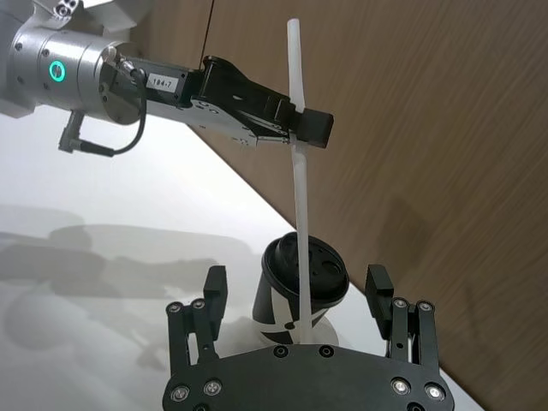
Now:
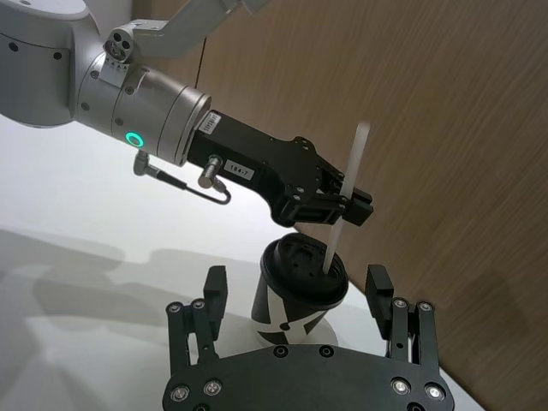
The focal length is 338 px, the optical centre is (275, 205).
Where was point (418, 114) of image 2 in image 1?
[419, 114]
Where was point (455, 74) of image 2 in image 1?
[456, 75]
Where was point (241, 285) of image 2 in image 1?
[242, 285]
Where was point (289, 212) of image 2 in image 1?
moved
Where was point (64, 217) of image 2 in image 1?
[64, 215]
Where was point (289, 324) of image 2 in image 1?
[294, 323]
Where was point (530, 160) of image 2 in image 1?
[531, 161]
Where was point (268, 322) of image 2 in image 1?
[272, 322]
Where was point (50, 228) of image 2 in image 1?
[49, 226]
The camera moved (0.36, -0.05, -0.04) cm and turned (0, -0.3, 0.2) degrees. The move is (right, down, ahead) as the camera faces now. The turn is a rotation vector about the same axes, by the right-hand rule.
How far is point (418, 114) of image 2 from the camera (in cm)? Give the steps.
Match in image 1: (419, 114)
Lens distortion: small
With the camera's turn undone = (419, 114) rotated by (0, 0.3, -0.2) degrees = (421, 113)
Parallax in x = 421 - 418 = 3 px, too small to triangulate
Depth by eye ≈ 38.2 cm
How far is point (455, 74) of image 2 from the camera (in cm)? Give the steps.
Match in image 1: (456, 75)
Lens distortion: small
With the camera's turn undone = (456, 75) rotated by (0, 0.3, -0.2) degrees = (458, 74)
Parallax in x = 458 - 455 = 3 px, too small to triangulate
Depth by eye ≈ 34.8 cm
